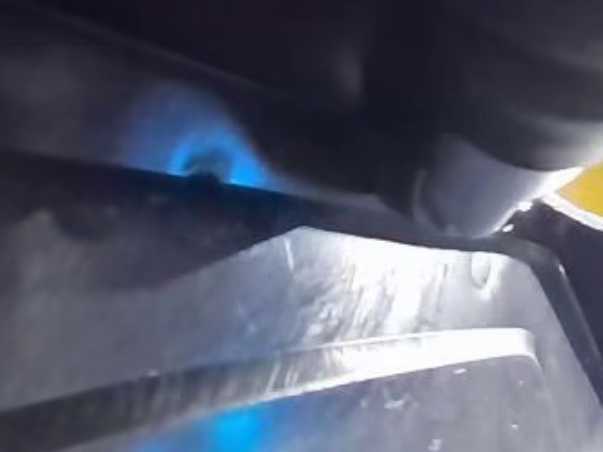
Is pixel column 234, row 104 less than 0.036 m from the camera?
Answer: Nope.
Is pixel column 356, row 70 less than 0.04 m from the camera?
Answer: Nope.
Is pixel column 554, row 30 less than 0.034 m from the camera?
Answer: Nope.
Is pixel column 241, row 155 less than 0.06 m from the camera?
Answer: Nope.
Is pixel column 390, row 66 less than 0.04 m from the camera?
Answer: Nope.
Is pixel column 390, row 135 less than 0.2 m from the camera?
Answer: Yep.
